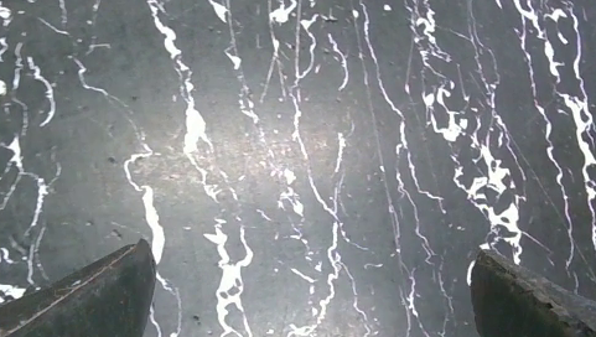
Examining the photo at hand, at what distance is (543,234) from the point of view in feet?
1.381

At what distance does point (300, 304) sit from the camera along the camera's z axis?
35.2 cm

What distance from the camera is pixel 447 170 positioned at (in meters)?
0.399

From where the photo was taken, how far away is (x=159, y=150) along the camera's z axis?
33.4 cm

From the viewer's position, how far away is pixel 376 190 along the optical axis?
0.378 metres

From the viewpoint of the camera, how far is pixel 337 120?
37.4 centimetres

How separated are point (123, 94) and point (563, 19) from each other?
0.362 m

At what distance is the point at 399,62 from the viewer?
395mm

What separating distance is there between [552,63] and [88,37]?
356 millimetres

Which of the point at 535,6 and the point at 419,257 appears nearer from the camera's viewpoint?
the point at 419,257

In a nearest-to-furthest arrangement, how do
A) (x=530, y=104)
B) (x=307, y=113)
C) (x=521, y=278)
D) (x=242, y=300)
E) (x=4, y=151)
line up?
1. (x=521, y=278)
2. (x=4, y=151)
3. (x=242, y=300)
4. (x=307, y=113)
5. (x=530, y=104)

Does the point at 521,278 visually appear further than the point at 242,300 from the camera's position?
No

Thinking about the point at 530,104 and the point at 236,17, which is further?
the point at 530,104

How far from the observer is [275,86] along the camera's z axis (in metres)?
0.363

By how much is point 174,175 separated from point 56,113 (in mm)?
76

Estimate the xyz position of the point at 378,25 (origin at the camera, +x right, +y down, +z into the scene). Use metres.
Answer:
(0.059, -0.104, 0.393)

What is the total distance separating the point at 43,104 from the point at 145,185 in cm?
7.3

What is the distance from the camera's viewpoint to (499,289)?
0.396ft

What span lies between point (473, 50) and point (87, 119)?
286 millimetres

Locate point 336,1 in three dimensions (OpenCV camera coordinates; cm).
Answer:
(2.7, -11.8, 38.4)

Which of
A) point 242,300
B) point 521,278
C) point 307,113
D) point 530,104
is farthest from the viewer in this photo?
point 530,104

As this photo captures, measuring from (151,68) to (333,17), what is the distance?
0.432 feet

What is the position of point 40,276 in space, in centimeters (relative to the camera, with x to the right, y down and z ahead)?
(-14.6, 6.2, 30.5)
